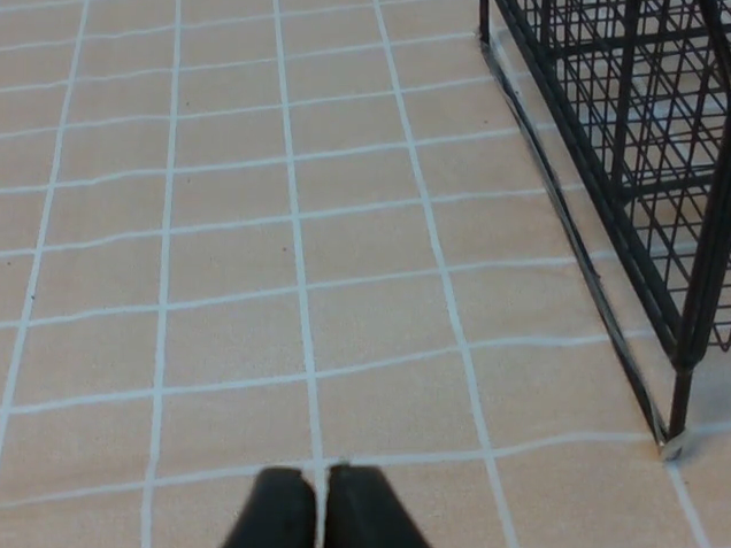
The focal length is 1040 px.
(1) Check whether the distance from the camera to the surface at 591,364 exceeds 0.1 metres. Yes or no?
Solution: Yes
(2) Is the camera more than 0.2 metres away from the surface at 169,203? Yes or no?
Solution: Yes
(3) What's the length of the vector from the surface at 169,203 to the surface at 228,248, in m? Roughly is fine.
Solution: It comes to 0.04 metres.
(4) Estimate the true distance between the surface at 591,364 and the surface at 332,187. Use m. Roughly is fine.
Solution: Somewhere around 0.12 metres.
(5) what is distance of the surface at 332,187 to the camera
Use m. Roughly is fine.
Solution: Somewhere near 0.39 metres.
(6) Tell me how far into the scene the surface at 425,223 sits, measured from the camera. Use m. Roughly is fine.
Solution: The camera is 0.37 metres from the surface at 425,223.
